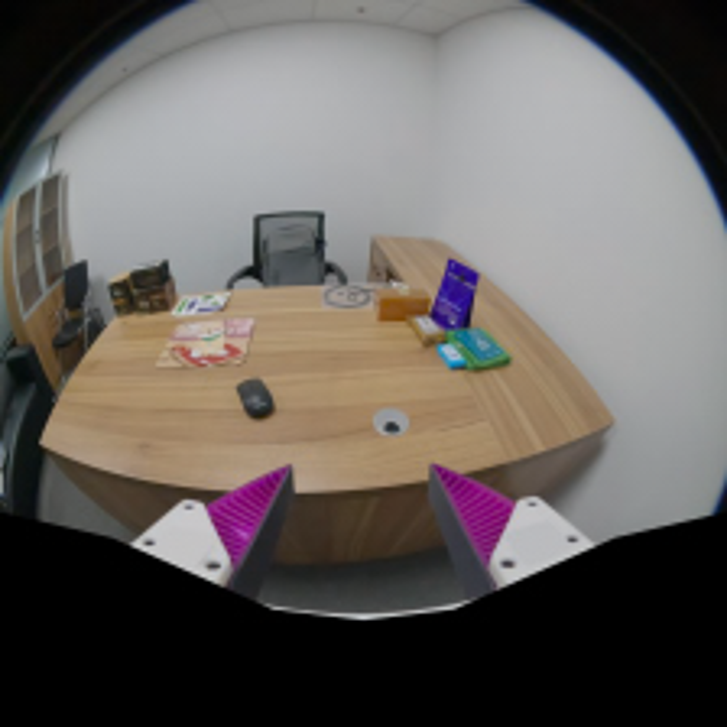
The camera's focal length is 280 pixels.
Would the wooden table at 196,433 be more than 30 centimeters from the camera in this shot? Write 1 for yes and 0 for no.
1

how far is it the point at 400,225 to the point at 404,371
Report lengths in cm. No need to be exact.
166 centimeters

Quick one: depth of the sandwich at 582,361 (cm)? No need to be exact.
No sandwich in view, so I can't say.

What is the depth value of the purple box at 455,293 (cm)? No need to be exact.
76 centimeters

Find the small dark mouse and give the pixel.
258,400

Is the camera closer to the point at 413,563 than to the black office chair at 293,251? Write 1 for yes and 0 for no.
1

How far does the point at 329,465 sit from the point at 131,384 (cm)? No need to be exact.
54 centimeters

